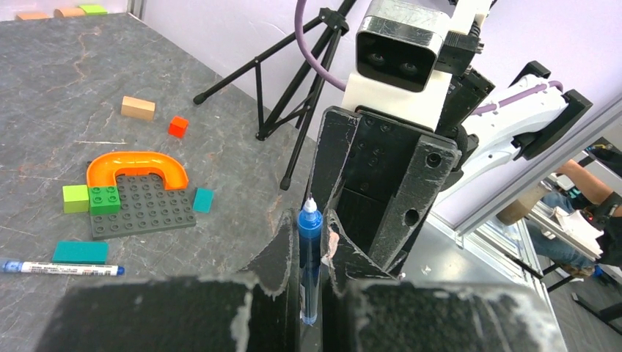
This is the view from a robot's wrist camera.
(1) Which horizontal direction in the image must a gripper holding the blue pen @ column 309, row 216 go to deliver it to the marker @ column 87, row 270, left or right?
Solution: left
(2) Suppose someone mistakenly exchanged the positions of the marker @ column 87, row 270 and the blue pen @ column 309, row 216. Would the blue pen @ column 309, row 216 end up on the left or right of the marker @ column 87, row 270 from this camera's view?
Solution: left
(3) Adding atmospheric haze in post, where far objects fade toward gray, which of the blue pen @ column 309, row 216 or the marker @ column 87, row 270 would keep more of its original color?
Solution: the blue pen
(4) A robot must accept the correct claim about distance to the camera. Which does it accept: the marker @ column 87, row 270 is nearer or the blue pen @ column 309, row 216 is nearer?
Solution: the blue pen is nearer
